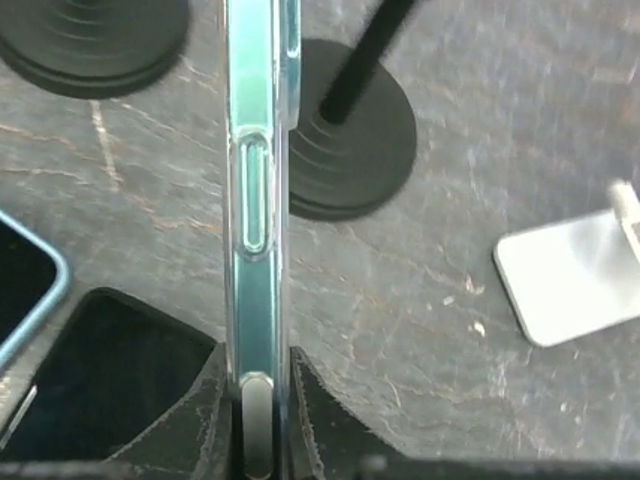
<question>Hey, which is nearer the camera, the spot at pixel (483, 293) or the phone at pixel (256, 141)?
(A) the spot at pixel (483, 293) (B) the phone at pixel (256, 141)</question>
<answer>B</answer>
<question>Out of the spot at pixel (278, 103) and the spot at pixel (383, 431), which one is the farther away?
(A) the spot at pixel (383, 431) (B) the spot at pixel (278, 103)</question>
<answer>A</answer>
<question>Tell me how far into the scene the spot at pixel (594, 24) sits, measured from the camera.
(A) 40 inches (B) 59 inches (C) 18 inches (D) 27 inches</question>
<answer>C</answer>
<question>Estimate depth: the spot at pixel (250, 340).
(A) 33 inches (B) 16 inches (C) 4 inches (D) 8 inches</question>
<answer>C</answer>
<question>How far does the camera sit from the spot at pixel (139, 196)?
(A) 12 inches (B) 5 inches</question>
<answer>A</answer>
